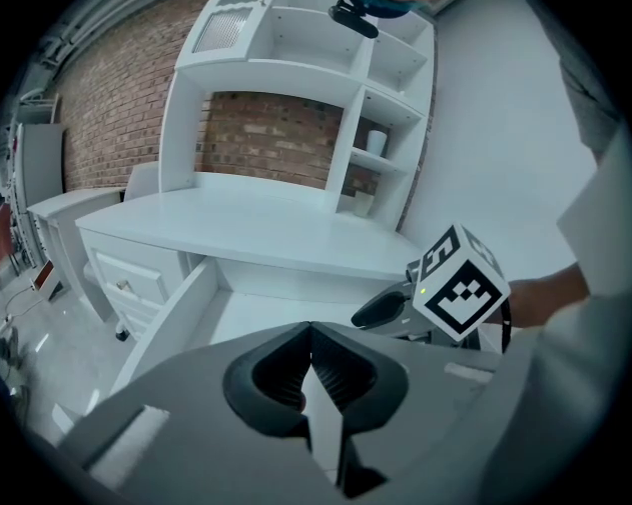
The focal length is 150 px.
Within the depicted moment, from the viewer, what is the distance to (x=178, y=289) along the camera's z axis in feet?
0.536

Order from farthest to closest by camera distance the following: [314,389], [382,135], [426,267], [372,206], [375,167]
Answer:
[372,206] > [375,167] > [382,135] > [314,389] > [426,267]

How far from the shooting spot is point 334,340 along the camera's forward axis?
0.080 meters

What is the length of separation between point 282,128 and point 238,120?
0.246 meters

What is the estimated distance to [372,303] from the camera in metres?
0.221

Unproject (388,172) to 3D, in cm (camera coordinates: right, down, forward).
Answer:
(35.7, -39.8, 65.6)

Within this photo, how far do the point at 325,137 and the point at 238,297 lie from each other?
2.785ft

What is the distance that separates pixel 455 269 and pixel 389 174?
747 mm

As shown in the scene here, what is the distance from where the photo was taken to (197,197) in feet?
1.465

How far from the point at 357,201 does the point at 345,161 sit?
7.23 inches

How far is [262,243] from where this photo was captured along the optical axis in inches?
9.32

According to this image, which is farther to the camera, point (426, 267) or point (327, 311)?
point (327, 311)

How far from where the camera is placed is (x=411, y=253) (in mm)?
378

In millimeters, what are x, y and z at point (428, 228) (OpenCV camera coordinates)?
(693, -148, 803)

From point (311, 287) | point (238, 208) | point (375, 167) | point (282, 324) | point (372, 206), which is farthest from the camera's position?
point (372, 206)

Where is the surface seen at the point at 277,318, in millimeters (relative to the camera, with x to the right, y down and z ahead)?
(-72, 126, 270)

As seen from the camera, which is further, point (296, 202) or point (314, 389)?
point (296, 202)

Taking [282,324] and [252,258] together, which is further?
[282,324]

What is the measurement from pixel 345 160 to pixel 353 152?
0.160 feet

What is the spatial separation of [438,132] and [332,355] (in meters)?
1.288

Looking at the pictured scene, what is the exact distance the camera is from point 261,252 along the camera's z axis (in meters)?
0.210

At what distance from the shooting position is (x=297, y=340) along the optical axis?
88 millimetres

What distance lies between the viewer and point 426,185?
0.811 metres
